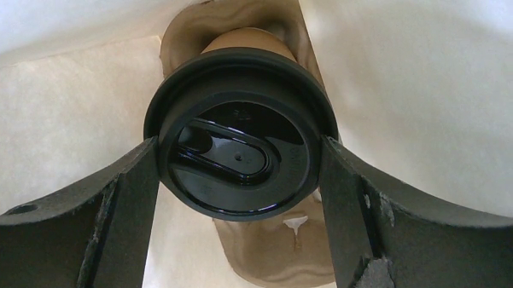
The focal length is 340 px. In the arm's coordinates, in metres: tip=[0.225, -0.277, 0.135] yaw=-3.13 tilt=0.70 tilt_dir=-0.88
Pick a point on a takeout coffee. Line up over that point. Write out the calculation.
Takeout coffee: at (240, 145)
Spot straight below the gripper: (241, 144)
Error right in the image ≈ -0.001 m
Error up in the image ≈ -0.001 m
Image right, in the arm's axes = (cos(yaw), sin(yaw)) = (cos(-3.13), sin(-3.13)) = (-1.000, -0.012)
Image up, in the arm's axes = (-sin(yaw), cos(yaw)) = (0.012, -1.000)
Move = error right × image right + error up × image up = -0.001 × (-1.000, -0.012) + (-0.001) × (0.012, -1.000) = (0.001, 0.001) m
New position = tip + move = (0.225, -0.277) + (0.001, 0.001) = (0.226, -0.276) m
Length of the move = √(0.001² + 0.001²) = 0.001 m
Lined up to begin with (within 0.02 m)? 0.001 < 0.02, so yes
